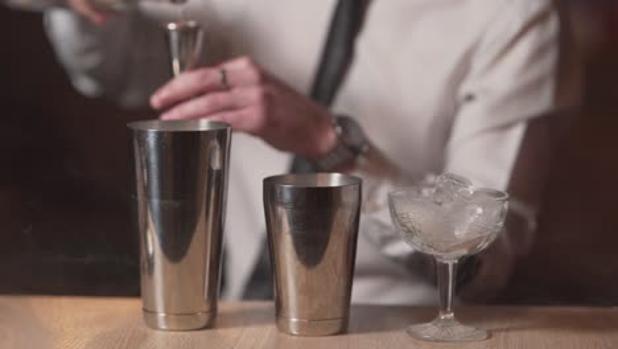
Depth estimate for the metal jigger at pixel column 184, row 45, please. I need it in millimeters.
1608 mm.
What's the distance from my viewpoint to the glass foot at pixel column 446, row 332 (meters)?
1.411 m from the camera.
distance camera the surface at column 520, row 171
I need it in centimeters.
The camera is 164.9 cm from the surface at column 520, row 171.
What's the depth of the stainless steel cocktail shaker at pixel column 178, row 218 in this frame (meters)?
The depth is 1.415 m.
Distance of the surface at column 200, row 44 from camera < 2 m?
Yes.
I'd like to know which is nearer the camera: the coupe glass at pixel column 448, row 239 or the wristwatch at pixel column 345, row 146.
The coupe glass, I think.
